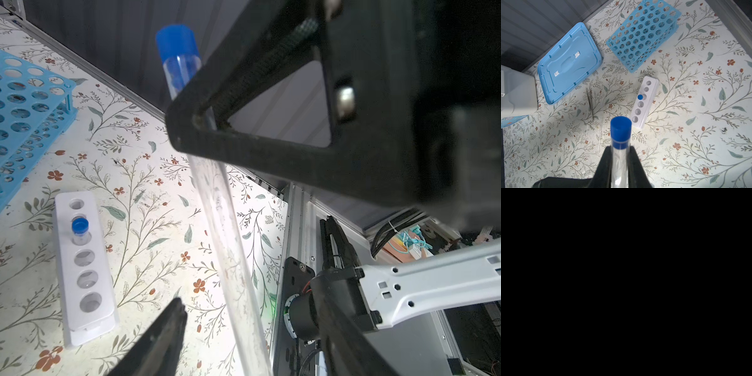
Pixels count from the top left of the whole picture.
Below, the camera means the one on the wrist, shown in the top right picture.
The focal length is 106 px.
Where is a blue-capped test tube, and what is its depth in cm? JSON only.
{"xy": [620, 135], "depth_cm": 6.9}
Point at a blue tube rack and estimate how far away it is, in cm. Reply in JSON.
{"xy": [641, 37], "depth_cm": 32.5}
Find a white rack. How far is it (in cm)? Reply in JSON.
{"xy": [652, 91], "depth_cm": 29.7}
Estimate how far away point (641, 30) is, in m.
0.324
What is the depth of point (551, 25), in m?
0.497
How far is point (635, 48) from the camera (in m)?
0.332
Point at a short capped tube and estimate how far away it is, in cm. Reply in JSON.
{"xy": [640, 97], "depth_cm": 26.7}
